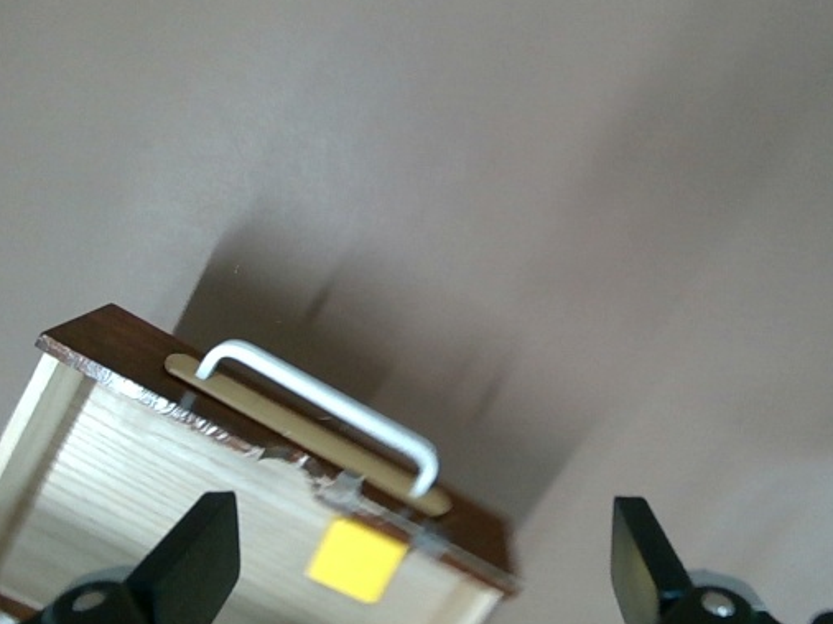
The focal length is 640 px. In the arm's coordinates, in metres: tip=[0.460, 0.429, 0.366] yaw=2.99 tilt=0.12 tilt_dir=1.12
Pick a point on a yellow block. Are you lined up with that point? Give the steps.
Yellow block: pixel (358, 558)
Going straight down, the gripper lands at: (471, 248)
Gap right in the image ≈ -0.073 m
Gap up in the image ≈ -0.179 m
Image right, in the arm's axes = (cos(yaw), sin(yaw)) = (cos(2.99), sin(2.99)) = (-0.989, 0.151)
Image up, in the arm's axes = (-sin(yaw), cos(yaw)) = (-0.151, -0.989)
Move = gap right · image right + gap up · image up = -0.073 · (-0.989, 0.151) + (-0.179) · (-0.151, -0.989) = (0.099, 0.166) m
Target = tip + move = (0.460, 0.429) + (0.099, 0.166) = (0.559, 0.595) m
Length of the move = √(0.099² + 0.166²) = 0.193 m
Lined up (within 0.02 m)? 0.193 ≥ 0.02, so no
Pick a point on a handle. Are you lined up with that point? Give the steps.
Handle: pixel (247, 353)
Going straight down, the gripper lands at: (471, 248)
Gap right in the image ≈ -0.139 m
Gap up in the image ≈ -0.042 m
Image right, in the arm's axes = (cos(yaw), sin(yaw)) = (cos(2.99), sin(2.99)) = (-0.989, 0.151)
Image up, in the arm's axes = (-sin(yaw), cos(yaw)) = (-0.151, -0.989)
Move = gap right · image right + gap up · image up = -0.139 · (-0.989, 0.151) + (-0.042) · (-0.151, -0.989) = (0.144, 0.021) m
Target = tip + move = (0.460, 0.429) + (0.144, 0.021) = (0.604, 0.450) m
Length of the move = √(0.144² + 0.021²) = 0.146 m
Lined up (within 0.02 m)? 0.146 ≥ 0.02, so no
